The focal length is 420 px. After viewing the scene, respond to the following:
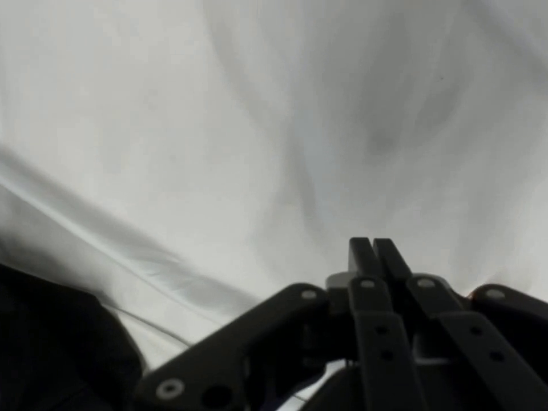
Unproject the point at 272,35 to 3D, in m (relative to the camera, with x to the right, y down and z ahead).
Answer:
(-0.001, -0.086, 0.213)

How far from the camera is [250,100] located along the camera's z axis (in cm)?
22.7

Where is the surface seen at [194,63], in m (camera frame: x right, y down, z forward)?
(-0.041, -0.074, 0.221)

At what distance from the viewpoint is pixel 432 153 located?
233 millimetres

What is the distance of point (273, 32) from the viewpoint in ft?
0.695

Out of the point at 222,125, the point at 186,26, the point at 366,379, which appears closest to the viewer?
the point at 366,379

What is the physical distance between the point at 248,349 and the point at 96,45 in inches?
7.47

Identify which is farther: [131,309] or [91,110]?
[131,309]

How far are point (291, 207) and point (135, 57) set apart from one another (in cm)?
11.8

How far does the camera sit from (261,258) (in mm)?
271

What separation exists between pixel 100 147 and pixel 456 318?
21.3cm

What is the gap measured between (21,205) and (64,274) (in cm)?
5.2

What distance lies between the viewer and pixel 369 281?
5.01 inches

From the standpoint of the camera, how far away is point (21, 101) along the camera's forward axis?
0.236m

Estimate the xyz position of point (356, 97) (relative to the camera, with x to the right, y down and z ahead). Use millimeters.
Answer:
(44, -58, 223)

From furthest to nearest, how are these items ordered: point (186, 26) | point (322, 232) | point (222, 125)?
1. point (322, 232)
2. point (222, 125)
3. point (186, 26)

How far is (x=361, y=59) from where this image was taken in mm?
214

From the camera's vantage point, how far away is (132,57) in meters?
0.222

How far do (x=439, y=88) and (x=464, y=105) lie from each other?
1.7 cm

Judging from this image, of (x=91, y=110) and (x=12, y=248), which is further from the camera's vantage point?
(x=12, y=248)

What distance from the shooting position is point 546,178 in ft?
0.771

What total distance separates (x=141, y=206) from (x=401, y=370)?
8.23 inches
